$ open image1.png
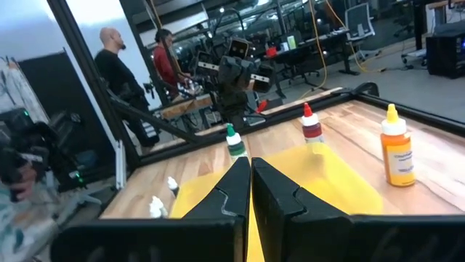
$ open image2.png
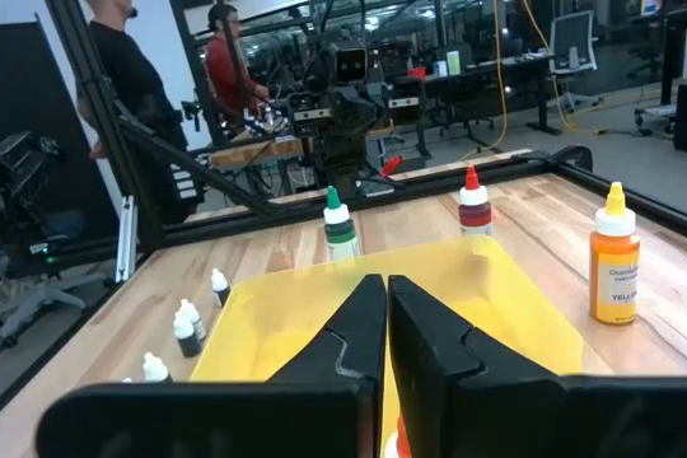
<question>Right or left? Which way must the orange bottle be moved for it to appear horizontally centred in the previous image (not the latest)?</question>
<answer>left</answer>
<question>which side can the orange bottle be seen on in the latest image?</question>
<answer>right</answer>
